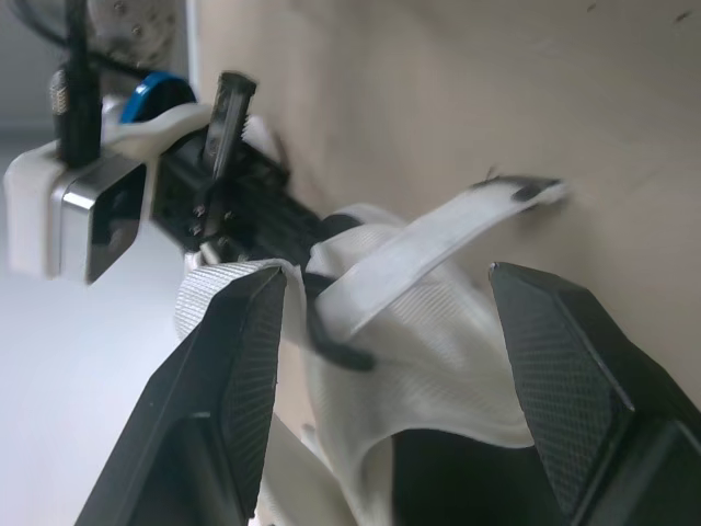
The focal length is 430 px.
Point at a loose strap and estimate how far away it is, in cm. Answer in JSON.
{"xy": [438, 236], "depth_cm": 10.6}
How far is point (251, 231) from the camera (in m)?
0.191
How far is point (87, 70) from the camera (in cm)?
13.9
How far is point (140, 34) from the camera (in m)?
0.222
